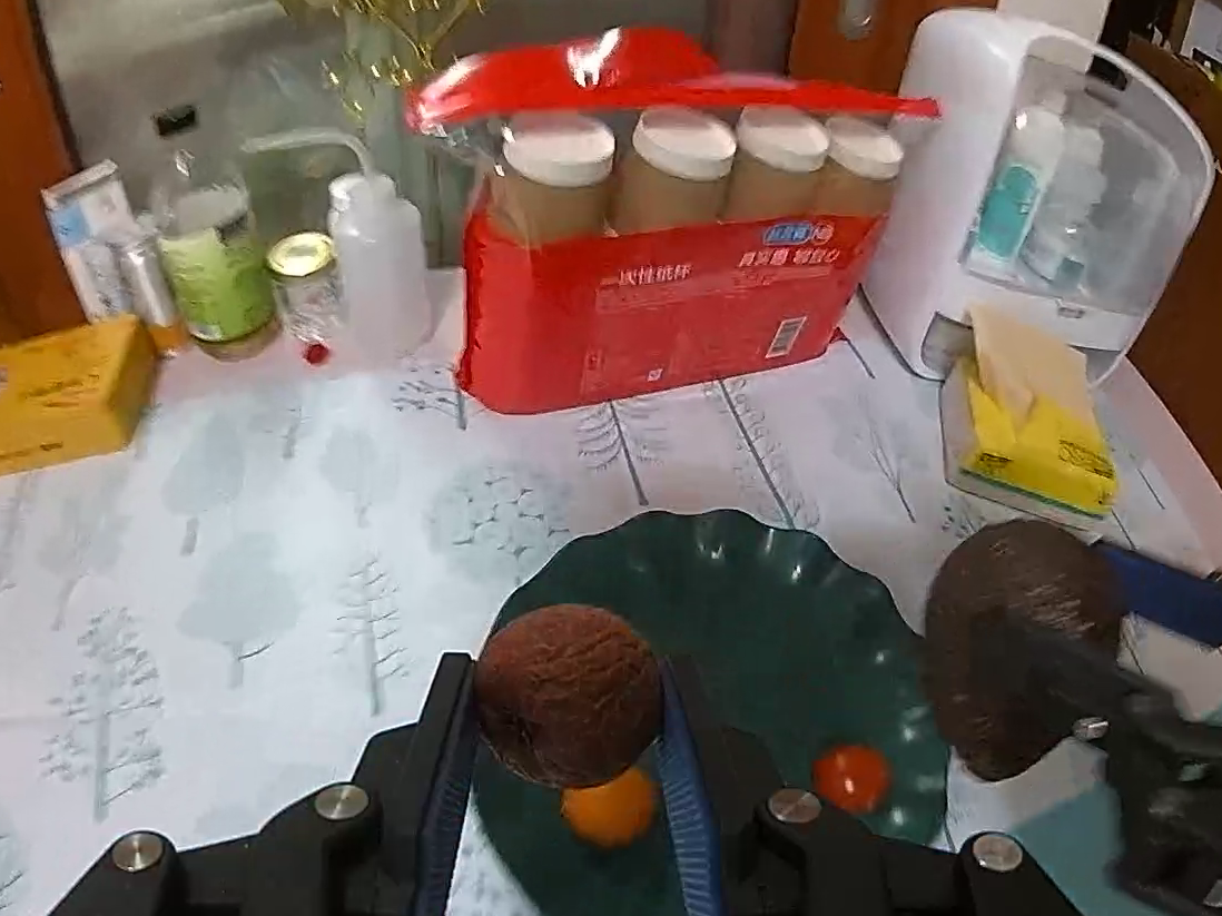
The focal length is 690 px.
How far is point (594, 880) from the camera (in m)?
0.27
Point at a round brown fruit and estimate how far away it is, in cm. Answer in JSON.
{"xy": [565, 705], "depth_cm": 10.0}
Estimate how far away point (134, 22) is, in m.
0.34
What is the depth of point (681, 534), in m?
0.37
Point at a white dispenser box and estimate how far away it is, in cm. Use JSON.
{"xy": [1051, 193], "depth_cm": 40.6}
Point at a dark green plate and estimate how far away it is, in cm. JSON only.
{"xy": [782, 593], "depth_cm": 35.6}
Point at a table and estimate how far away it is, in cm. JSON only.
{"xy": [294, 528], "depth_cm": 38.8}
